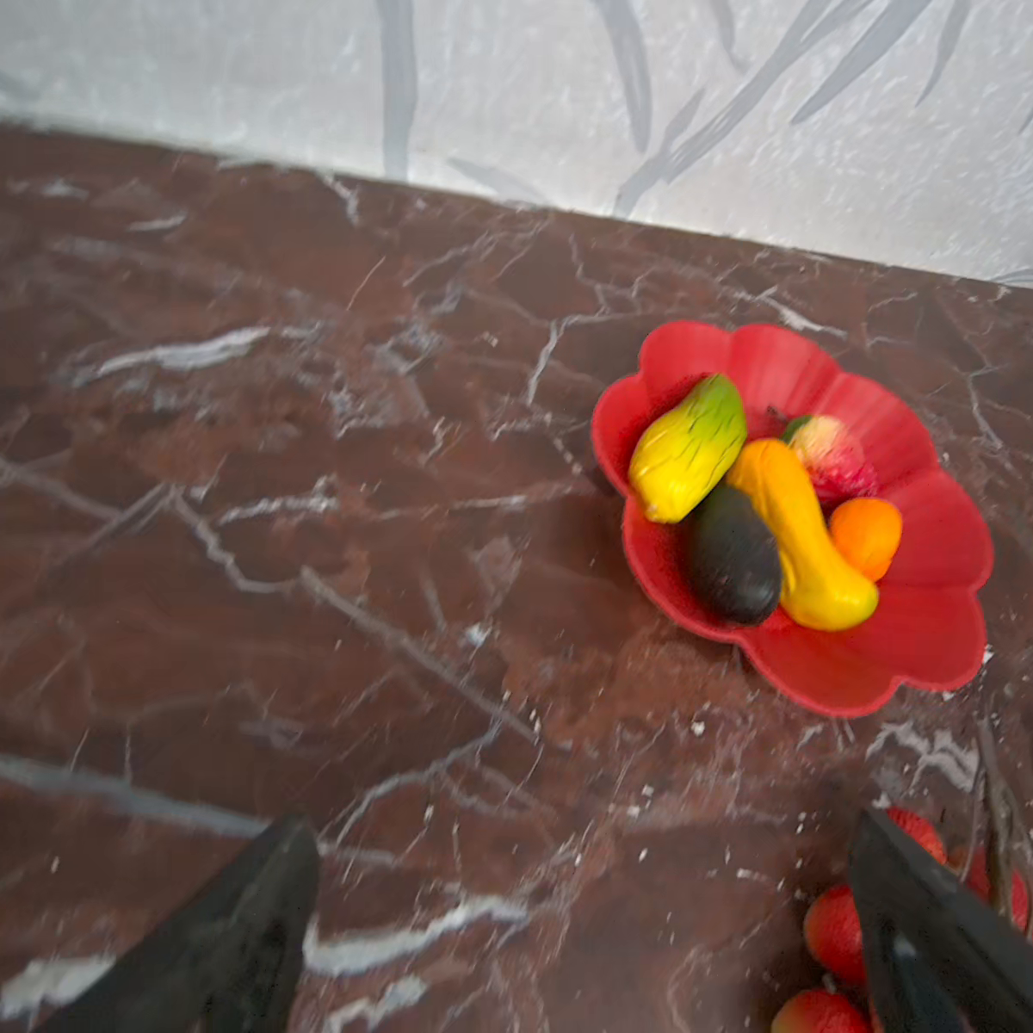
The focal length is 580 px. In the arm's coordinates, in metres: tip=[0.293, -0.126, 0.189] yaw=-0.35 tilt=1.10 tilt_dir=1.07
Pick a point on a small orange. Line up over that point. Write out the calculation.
Small orange: pixel (869, 518)
Spot straight below the gripper: (453, 911)
Offset right in the picture ~ 0.221 m
Offset up in the picture ~ 0.186 m
Picture right, in the arm's axes = (cos(yaw), sin(yaw)) = (cos(-0.35), sin(-0.35)) = (0.939, -0.343)
Picture up, in the arm's axes = (-sin(yaw), cos(yaw)) = (0.343, 0.939)
Move = offset right * picture right + offset up * picture up = 0.221 * (0.939, -0.343) + 0.186 * (0.343, 0.939) = (0.271, 0.099) m
New position = tip + move = (0.293, -0.126) + (0.271, 0.099) = (0.564, -0.027) m
Distance to move = sqrt(0.271**2 + 0.099**2) = 0.289 m
Lined up before moving (within 0.02 m)? 0.289 >= 0.02, so no
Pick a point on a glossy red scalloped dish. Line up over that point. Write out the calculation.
Glossy red scalloped dish: pixel (920, 643)
Spot straight below the gripper: (453, 911)
Offset right in the picture ~ 0.241 m
Offset up in the picture ~ 0.118 m
Picture right, in the arm's axes = (cos(yaw), sin(yaw)) = (cos(-0.35), sin(-0.35)) = (0.939, -0.343)
Picture up, in the arm's axes = (-sin(yaw), cos(yaw)) = (0.343, 0.939)
Move = offset right * picture right + offset up * picture up = 0.241 * (0.939, -0.343) + 0.118 * (0.343, 0.939) = (0.267, 0.028) m
New position = tip + move = (0.293, -0.126) + (0.267, 0.028) = (0.560, -0.098) m
Distance to move = sqrt(0.267**2 + 0.028**2) = 0.268 m
Lined up before moving (within 0.02 m)? 0.268 >= 0.02, so no
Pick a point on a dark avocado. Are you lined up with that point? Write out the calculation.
Dark avocado: pixel (731, 568)
Spot straight below the gripper: (453, 911)
Offset right in the picture ~ 0.119 m
Offset up in the picture ~ 0.137 m
Picture right, in the arm's axes = (cos(yaw), sin(yaw)) = (cos(-0.35), sin(-0.35)) = (0.939, -0.343)
Picture up, in the arm's axes = (-sin(yaw), cos(yaw)) = (0.343, 0.939)
Move = offset right * picture right + offset up * picture up = 0.119 * (0.939, -0.343) + 0.137 * (0.343, 0.939) = (0.159, 0.088) m
New position = tip + move = (0.293, -0.126) + (0.159, 0.088) = (0.452, -0.038) m
Distance to move = sqrt(0.159**2 + 0.088**2) = 0.182 m
Lined up (within 0.02 m)? 0.182 >= 0.02, so no
